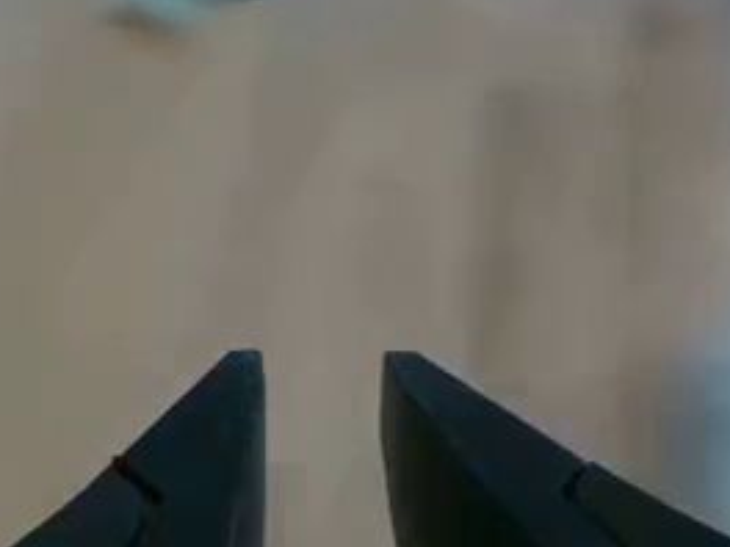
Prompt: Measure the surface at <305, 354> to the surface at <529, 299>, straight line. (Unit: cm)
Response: 6.9 centimetres

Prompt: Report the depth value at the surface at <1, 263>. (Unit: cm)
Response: 22.4 centimetres

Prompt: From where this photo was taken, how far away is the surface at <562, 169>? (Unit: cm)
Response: 28.6 centimetres

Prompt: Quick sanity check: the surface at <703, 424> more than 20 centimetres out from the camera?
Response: Yes

